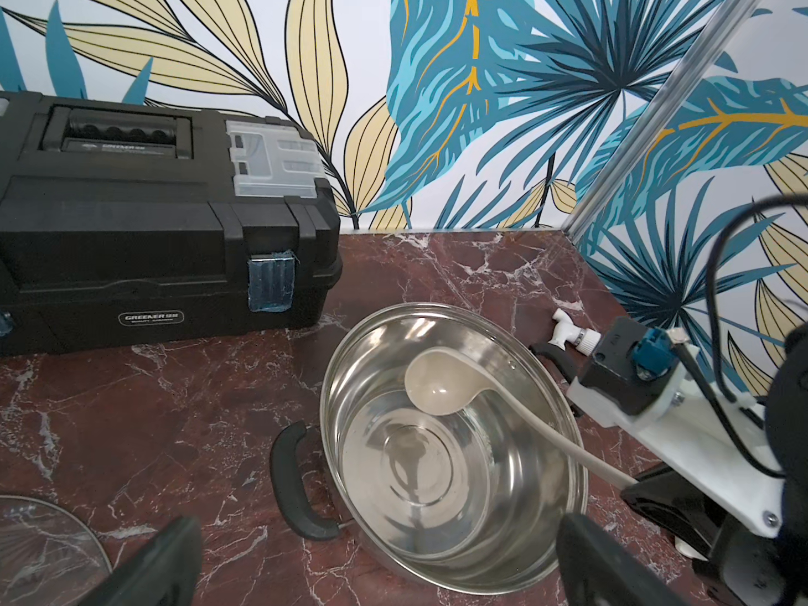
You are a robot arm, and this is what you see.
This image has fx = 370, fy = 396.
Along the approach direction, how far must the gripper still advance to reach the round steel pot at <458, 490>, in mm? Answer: Around 236 millimeters
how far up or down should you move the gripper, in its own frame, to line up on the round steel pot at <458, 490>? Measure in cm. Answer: 27.0 centimeters down
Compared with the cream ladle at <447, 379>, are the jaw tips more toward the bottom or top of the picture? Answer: Bottom
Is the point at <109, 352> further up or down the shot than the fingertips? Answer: Up
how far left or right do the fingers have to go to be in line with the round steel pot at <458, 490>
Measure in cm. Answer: 9.2 centimeters right
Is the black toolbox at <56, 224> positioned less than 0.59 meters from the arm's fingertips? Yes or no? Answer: Yes
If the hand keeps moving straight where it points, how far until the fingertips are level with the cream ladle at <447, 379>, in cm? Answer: Around 25.2 centimeters
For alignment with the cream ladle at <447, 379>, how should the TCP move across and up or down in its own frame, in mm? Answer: 71 millimeters right / 137 millimeters down
